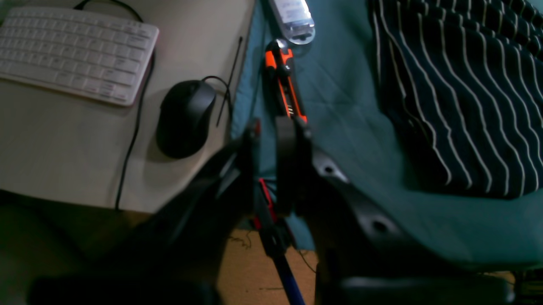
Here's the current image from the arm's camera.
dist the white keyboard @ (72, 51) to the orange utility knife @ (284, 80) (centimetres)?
About 30cm.
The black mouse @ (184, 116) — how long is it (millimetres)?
104mm.
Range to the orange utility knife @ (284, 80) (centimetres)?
The orange utility knife @ (284, 80) sits about 31cm away.
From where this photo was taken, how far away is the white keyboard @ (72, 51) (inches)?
About 12in from the camera.
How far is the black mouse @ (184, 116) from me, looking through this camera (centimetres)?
28cm, roughly.
